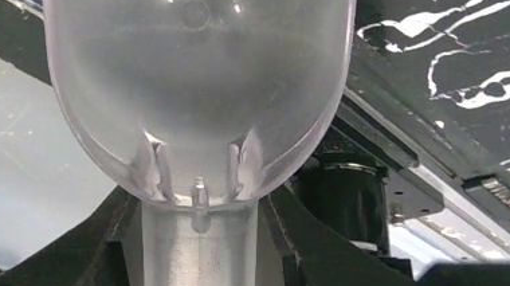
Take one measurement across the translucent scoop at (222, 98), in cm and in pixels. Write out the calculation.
True size ~ 5.6 cm
Edge pixels: (59, 98), (338, 98)
Size in the image = 338 - 59 = 279 px
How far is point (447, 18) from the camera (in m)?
0.268
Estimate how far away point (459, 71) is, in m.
0.302
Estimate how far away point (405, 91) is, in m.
0.323
